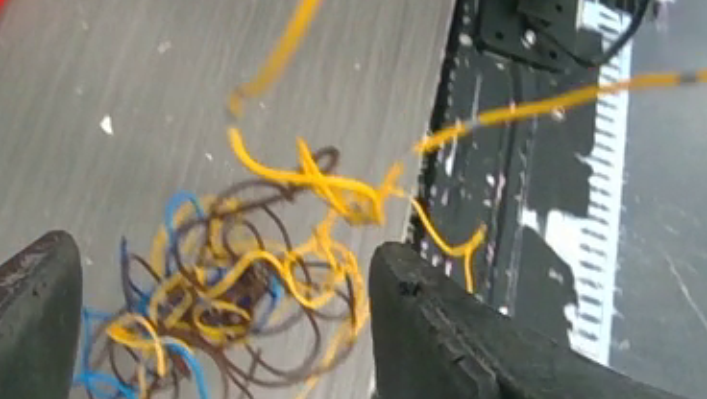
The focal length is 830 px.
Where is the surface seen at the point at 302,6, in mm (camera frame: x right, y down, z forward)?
(-35, -128, 547)

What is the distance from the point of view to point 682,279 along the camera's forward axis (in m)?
0.571

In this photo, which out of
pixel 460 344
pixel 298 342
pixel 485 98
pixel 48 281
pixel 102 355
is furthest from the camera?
pixel 485 98

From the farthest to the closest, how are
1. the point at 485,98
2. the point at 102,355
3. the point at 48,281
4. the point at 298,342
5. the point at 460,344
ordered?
the point at 485,98 → the point at 298,342 → the point at 102,355 → the point at 48,281 → the point at 460,344

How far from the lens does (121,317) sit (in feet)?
1.453

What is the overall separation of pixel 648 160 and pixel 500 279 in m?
0.149

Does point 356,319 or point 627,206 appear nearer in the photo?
point 356,319

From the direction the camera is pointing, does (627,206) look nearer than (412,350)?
No

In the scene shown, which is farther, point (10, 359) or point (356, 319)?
point (356, 319)

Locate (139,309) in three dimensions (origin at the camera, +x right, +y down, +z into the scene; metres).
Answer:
(-0.118, 0.061, 0.448)

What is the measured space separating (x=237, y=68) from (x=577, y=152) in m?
0.233

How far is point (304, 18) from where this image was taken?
0.545 m

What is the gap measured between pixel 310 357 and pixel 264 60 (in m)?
0.188

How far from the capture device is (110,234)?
456 millimetres

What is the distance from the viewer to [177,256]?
46.5cm

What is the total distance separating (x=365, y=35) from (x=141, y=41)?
0.150 m

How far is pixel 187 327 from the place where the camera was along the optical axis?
45.3 cm

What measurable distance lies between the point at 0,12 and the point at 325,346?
27.8 centimetres

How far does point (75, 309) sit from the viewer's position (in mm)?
141

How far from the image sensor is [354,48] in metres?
0.551

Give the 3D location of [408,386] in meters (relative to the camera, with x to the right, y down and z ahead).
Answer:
(0.007, 0.025, 0.115)

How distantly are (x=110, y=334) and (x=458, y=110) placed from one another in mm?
268

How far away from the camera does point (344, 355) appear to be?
0.481m
